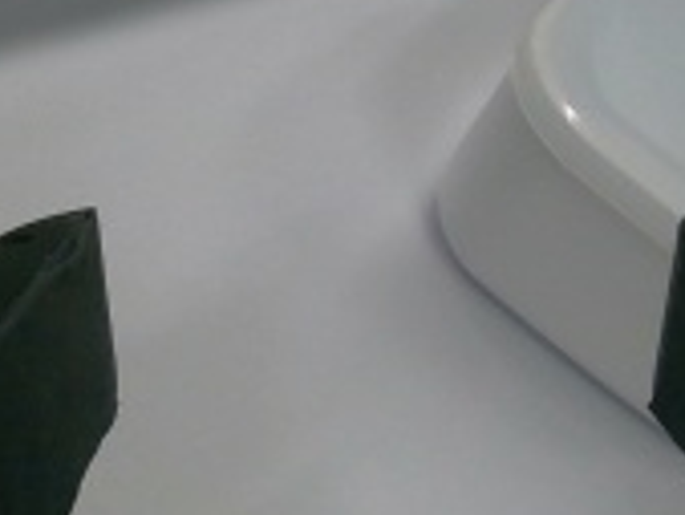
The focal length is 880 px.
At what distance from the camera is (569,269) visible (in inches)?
8.08

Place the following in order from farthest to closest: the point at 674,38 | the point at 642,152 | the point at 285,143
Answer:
1. the point at 285,143
2. the point at 674,38
3. the point at 642,152

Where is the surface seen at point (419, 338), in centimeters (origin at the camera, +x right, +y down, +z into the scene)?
(1.9, 2.0, 21.6)

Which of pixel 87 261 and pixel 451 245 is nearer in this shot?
pixel 87 261

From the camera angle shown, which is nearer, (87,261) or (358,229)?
(87,261)

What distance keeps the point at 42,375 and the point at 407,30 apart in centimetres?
20.9

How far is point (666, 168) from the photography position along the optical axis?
186 millimetres

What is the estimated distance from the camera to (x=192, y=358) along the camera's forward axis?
0.193 m

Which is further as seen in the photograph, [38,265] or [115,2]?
[115,2]

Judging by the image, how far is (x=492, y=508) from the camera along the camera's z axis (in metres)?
0.197

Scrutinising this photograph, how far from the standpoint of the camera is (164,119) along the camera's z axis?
0.226 meters

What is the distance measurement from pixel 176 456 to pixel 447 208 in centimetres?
9.4

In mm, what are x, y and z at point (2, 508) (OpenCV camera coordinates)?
(-31, 23, 78)

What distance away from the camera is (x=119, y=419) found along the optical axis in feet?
0.591

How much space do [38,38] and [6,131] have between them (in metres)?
0.032

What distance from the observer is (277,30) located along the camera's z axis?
0.256 meters

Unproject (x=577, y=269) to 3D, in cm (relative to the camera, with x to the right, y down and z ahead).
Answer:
(5.4, 0.3, 20.4)

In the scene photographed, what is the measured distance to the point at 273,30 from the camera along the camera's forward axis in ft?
0.839

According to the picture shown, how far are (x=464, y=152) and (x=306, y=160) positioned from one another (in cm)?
4.2

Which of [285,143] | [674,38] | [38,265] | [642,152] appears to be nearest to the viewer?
[38,265]

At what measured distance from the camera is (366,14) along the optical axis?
0.272 m

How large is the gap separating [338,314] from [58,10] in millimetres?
110
